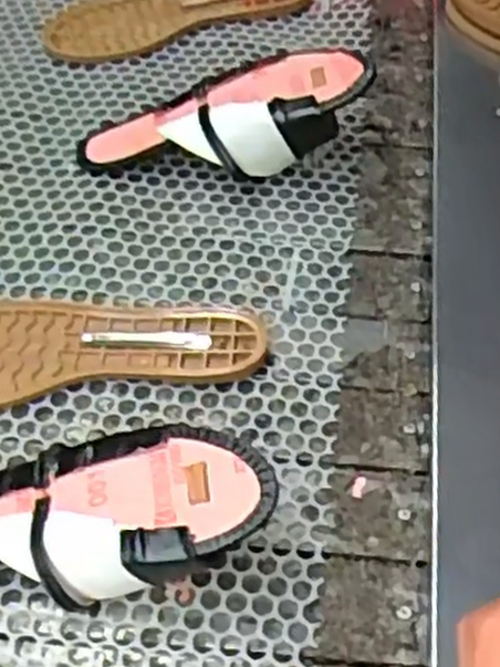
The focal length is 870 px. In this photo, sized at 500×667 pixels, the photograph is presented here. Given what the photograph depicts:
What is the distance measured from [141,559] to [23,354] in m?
0.221

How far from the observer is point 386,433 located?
584mm

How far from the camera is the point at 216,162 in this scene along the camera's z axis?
0.736m

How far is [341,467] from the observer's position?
0.568 meters

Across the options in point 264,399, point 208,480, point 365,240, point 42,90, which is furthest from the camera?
point 42,90

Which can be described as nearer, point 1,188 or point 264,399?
point 264,399

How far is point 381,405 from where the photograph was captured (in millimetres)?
600

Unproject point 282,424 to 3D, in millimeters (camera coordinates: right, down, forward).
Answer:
(22, 62, 590)

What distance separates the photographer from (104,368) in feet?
2.028

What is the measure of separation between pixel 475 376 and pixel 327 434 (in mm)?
119

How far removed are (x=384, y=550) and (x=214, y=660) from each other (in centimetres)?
12.4

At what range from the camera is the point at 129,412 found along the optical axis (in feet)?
1.982

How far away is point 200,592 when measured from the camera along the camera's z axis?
20.14 inches

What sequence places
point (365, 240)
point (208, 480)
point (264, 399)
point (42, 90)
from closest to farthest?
point (208, 480) → point (264, 399) → point (365, 240) → point (42, 90)

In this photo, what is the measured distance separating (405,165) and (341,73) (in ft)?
0.321

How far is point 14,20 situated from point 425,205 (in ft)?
1.484

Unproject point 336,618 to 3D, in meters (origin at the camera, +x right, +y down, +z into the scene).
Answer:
(0.051, 0.168, 0.499)

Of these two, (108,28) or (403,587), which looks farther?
(108,28)

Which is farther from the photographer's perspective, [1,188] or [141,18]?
[141,18]

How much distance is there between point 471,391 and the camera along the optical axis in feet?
1.967

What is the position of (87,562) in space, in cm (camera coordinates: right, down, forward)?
(-9.1, 13.0, 49.3)

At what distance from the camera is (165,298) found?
66.9 centimetres

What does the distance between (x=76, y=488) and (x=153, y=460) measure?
4.7cm
